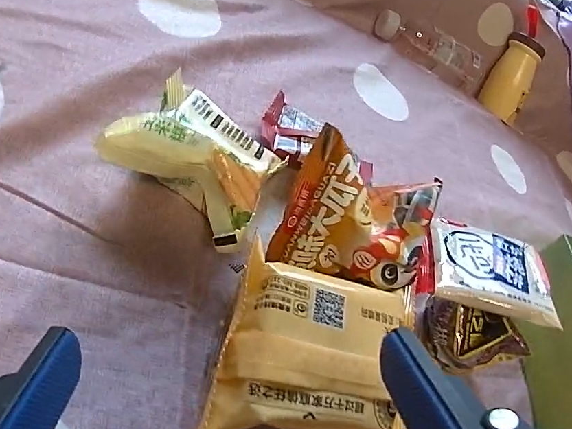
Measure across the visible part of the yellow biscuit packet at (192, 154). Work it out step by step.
True size ≈ 6.2 cm
Opposite edges: (141, 114), (256, 205)
Size in pixels = sqrt((256 - 141)^2 + (205 - 114)^2) = 147 px
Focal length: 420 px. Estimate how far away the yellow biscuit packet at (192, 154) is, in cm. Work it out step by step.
Depth = focal length * true size / size in pixels = 420 * 6.2 / 147 = 17.7 cm
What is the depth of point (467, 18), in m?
0.47
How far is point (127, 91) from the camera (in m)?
0.22
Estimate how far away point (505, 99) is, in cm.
49.0
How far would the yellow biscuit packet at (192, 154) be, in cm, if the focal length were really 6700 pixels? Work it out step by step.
Depth = focal length * true size / size in pixels = 6700 * 6.2 / 147 = 282.6 cm
